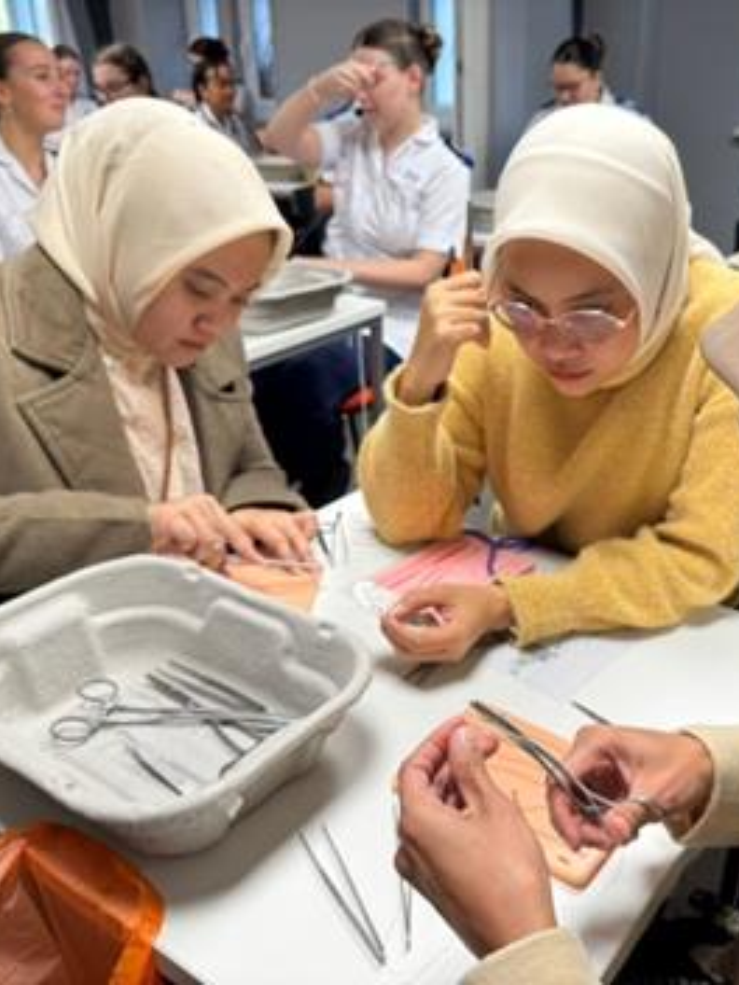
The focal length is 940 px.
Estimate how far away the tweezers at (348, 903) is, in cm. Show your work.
Opposite edges: (308, 826), (385, 965)
Physical size across the view: about 12.6 cm
Apparent size = sqrt((385 - 308)^2 + (965 - 826)^2) = 159 px
Distance from the camera = focal length * physical size / apparent size = 940 * 12.6 / 159 = 74.5 cm
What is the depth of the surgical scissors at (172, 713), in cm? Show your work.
Opposite edges: (50, 724), (289, 721)
Physical size across the view: about 24.0 cm
Apparent size = sqrt((289 - 50)^2 + (724 - 721)^2) = 239 px
Distance from the camera = focal length * physical size / apparent size = 940 * 24.0 / 239 = 94.4 cm
